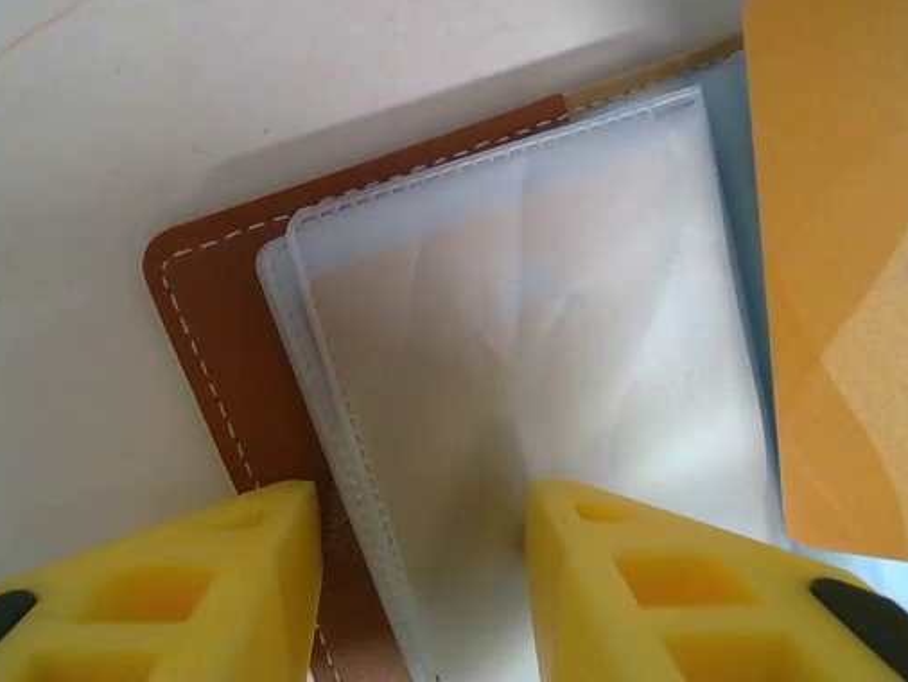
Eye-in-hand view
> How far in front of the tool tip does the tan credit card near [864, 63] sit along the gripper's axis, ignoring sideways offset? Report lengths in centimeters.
1.0 cm
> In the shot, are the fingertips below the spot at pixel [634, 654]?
no
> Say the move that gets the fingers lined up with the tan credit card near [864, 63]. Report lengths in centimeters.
right: 4.9 cm, up: 5.7 cm
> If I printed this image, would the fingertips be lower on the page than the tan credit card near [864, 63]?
yes
